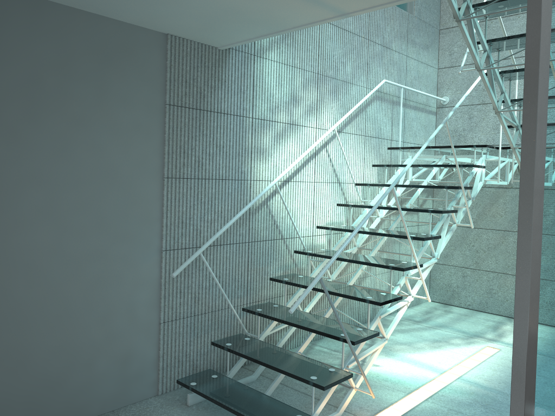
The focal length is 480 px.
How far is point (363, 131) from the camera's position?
13.2ft

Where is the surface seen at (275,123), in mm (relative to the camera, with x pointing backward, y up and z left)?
(-3260, 463, 13)

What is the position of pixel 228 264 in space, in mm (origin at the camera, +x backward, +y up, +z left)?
(-3014, -457, 304)

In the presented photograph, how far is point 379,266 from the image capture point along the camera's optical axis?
2831mm

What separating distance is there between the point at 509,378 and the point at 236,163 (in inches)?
87.2

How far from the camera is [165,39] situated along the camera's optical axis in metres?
2.63

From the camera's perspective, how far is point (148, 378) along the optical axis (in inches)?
104

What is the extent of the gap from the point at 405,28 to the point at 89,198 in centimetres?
337

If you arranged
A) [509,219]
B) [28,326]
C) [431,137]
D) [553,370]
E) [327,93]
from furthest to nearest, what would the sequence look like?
[509,219]
[327,93]
[431,137]
[28,326]
[553,370]

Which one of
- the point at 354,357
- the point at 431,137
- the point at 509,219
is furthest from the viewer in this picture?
the point at 509,219

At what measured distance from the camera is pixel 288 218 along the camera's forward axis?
3389 millimetres

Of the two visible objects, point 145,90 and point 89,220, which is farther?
point 145,90

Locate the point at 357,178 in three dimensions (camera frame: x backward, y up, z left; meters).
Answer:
(-4.01, 0.11, -0.67)

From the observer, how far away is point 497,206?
180 inches

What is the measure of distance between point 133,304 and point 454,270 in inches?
136

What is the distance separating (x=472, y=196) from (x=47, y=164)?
2914mm

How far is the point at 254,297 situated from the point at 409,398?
3.66 ft

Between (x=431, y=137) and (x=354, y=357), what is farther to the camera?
(x=431, y=137)

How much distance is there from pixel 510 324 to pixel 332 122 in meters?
2.45

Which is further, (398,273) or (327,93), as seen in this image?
(398,273)

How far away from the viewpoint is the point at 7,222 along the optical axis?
2.09 m

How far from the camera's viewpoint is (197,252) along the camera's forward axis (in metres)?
2.70

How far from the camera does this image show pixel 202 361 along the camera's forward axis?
2.88 metres
